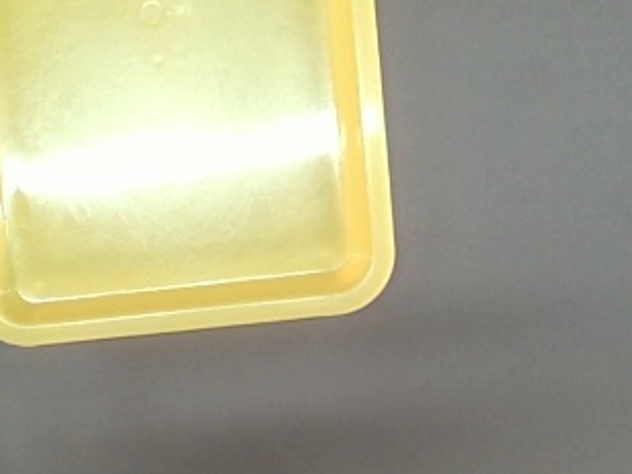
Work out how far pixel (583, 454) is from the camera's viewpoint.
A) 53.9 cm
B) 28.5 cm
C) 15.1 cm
A
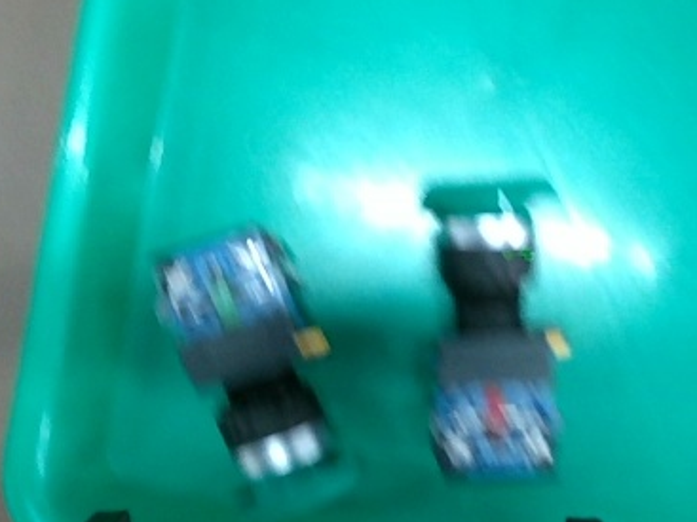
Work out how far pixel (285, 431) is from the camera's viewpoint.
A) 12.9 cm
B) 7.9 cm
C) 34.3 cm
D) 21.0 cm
D
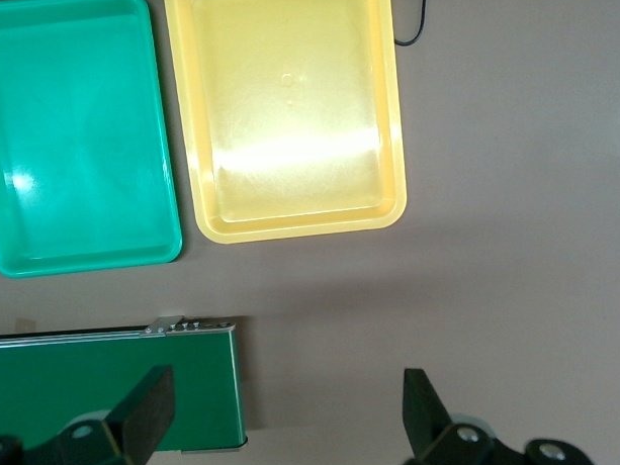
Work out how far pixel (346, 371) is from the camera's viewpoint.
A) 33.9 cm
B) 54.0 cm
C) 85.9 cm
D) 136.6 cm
B
